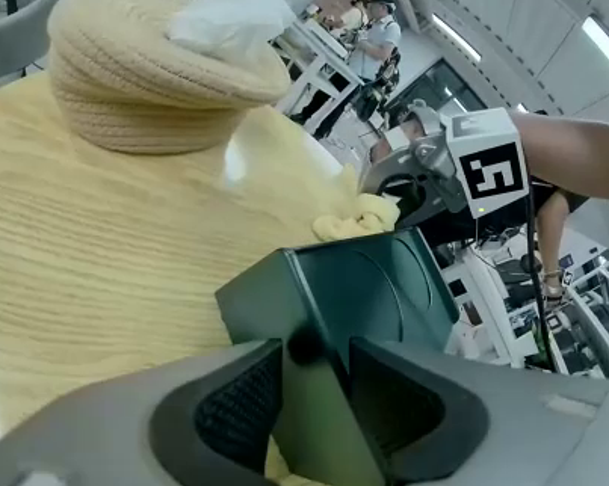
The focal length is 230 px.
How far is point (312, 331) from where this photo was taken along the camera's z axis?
11.1 centimetres

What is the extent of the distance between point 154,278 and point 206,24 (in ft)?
0.617

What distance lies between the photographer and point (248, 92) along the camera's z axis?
15.6 centimetres

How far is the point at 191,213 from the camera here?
17.8cm

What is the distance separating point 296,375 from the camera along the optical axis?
11.6cm

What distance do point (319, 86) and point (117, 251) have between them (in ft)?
6.289

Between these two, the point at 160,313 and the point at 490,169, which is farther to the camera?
the point at 490,169

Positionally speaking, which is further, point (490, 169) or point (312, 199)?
point (312, 199)

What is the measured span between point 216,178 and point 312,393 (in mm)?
196

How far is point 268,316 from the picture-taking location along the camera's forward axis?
0.401ft

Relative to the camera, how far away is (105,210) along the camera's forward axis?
5.08 inches

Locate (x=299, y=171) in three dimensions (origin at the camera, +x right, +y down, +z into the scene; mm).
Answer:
(-7, -104, 319)

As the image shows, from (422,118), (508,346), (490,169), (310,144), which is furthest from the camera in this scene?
(508,346)

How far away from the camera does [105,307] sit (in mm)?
110

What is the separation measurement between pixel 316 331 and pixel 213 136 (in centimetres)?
19.9

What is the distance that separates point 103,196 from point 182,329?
0.109 metres

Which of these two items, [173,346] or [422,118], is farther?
[422,118]

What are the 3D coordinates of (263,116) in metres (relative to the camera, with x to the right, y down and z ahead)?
(-0.064, -0.195, 0.322)

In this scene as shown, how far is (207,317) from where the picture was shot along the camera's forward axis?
6.00 inches

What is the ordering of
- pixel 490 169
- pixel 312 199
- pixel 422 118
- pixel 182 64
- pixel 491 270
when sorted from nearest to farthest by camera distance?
pixel 182 64 → pixel 490 169 → pixel 422 118 → pixel 312 199 → pixel 491 270

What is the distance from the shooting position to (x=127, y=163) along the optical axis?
151mm

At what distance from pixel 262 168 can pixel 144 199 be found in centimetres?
14.5

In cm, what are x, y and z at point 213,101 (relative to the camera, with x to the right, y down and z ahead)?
(-6.6, -10.2, 14.3)
